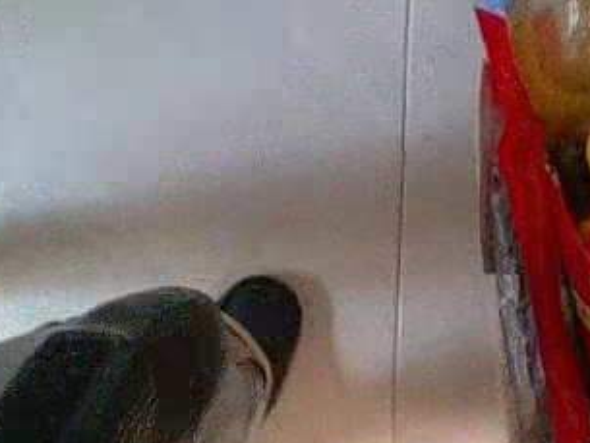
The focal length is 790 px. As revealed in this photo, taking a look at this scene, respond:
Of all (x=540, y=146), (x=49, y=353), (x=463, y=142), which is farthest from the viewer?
(x=463, y=142)

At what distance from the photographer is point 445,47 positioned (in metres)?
0.623

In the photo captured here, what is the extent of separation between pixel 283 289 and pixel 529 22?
324 millimetres

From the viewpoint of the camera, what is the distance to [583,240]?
0.324 meters

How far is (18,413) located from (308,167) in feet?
1.875

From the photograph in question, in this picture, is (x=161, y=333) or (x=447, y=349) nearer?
(x=161, y=333)

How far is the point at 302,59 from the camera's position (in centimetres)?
63.5

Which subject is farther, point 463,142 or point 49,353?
point 463,142

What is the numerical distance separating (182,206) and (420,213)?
0.190 metres

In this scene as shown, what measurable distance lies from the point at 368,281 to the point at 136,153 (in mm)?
210

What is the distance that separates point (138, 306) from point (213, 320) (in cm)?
1.5

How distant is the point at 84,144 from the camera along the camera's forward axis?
64.8 centimetres

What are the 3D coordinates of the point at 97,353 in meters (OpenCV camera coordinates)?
(-0.018, 0.012, 0.076)

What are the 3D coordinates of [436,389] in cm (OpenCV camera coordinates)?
(11.9, 14.2, 64.7)

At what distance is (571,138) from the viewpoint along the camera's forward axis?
0.385m

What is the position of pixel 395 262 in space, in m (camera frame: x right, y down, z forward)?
(0.083, 0.033, 0.637)

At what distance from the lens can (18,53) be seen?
649 millimetres

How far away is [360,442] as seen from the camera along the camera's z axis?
65.7cm

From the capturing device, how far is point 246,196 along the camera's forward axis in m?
0.642

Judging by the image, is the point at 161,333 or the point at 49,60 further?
the point at 49,60

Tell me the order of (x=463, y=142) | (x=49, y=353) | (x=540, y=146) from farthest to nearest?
(x=463, y=142) > (x=540, y=146) > (x=49, y=353)

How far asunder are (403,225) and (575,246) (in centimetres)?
31.1

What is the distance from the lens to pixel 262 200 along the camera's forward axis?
0.642m
